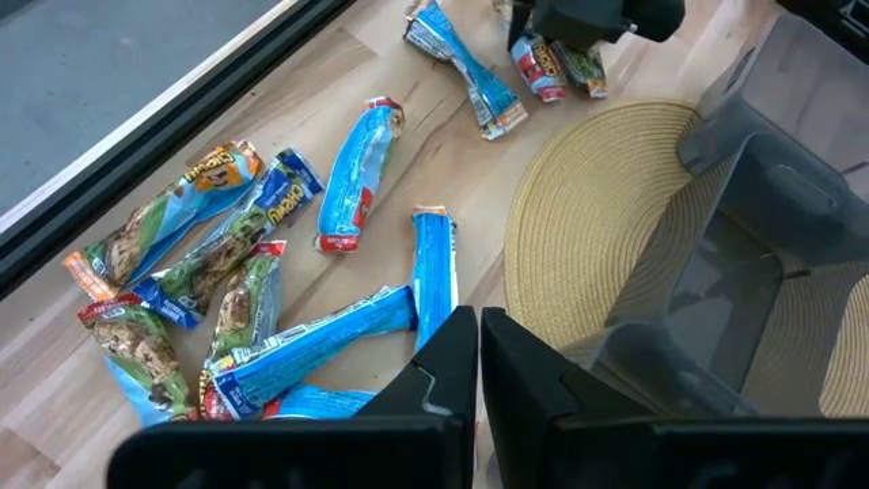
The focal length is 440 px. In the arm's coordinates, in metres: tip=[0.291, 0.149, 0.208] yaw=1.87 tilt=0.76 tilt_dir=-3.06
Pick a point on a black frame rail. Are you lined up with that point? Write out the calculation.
Black frame rail: pixel (71, 209)
Going straight down, the gripper lands at: (394, 391)
Offset right in the image: about -0.209 m
Offset up in the image: about 0.101 m
Image right, in the arm's axes = (cos(yaw), sin(yaw)) = (cos(1.87), sin(1.87)) = (-0.295, 0.956)
Image up, in the arm's axes = (-sin(yaw), cos(yaw)) = (-0.956, -0.295)
Move = offset right * image right + offset up * image up = -0.209 * (-0.295, 0.956) + 0.101 * (-0.956, -0.295) = (-0.035, -0.230) m
Goal = tip + move = (0.291, 0.149) + (-0.035, -0.230) = (0.256, -0.081) m
Length of the move = sqrt((-0.035)^2 + (-0.230)^2) = 0.233 m
Lined up (within 0.02 m)? 0.233 >= 0.02, so no
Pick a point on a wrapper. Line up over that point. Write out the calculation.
Wrapper: pixel (110, 264)
Going straight down, the gripper lands at: (394, 391)
Offset right in the image: about -0.175 m
Offset up in the image: about 0.067 m
Image right, in the arm's axes = (cos(yaw), sin(yaw)) = (cos(1.87), sin(1.87)) = (-0.295, 0.956)
Image up, in the arm's axes = (-sin(yaw), cos(yaw)) = (-0.956, -0.295)
Move = offset right * image right + offset up * image up = -0.175 * (-0.295, 0.956) + 0.067 * (-0.956, -0.295) = (-0.012, -0.187) m
Goal = tip + move = (0.291, 0.149) + (-0.012, -0.187) = (0.279, -0.038) m
Length of the move = sqrt((-0.012)^2 + (-0.187)^2) = 0.187 m
Already lined up (within 0.02 m)? 0.187 >= 0.02, so no
